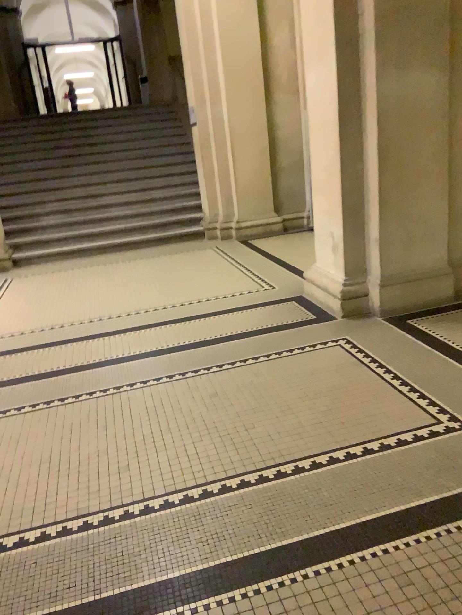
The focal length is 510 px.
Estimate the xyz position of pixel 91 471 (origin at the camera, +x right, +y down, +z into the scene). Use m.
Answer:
(-0.62, 0.76, 2.29)

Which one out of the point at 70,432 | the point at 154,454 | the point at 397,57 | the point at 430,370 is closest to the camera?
the point at 154,454

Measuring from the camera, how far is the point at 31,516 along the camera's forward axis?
2.04 meters

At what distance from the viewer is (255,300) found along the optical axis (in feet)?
14.3

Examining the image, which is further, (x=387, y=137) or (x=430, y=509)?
(x=387, y=137)

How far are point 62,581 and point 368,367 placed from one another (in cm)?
193

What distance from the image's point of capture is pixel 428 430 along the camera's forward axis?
2314 mm

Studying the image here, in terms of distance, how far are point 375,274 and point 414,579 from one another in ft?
7.77

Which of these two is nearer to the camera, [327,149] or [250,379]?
[250,379]

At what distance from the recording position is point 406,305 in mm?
3727

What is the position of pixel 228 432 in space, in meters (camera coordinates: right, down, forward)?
(-0.01, 0.64, 2.49)

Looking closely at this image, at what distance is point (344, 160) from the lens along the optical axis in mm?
3627

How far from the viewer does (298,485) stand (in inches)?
81.0

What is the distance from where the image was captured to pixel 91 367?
340 centimetres

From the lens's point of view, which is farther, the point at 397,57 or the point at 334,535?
the point at 397,57

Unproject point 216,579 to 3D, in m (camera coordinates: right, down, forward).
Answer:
(-0.04, 0.90, 1.66)

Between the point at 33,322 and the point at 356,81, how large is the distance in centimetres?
319

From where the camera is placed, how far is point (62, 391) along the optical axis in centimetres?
311

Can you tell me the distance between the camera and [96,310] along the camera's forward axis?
460cm

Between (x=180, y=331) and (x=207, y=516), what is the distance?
6.70 ft

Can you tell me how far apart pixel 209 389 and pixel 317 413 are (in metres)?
0.69

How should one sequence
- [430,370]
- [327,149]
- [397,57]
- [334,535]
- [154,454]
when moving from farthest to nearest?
[327,149] → [397,57] → [430,370] → [154,454] → [334,535]

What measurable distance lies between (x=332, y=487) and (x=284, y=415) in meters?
0.60
